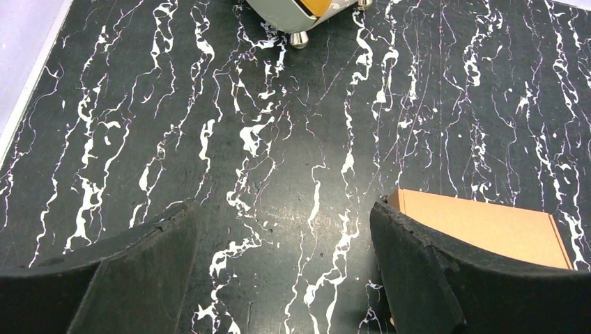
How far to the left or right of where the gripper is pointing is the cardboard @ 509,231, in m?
right by 0.263 m
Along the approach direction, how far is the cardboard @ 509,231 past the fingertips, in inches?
3.5 in
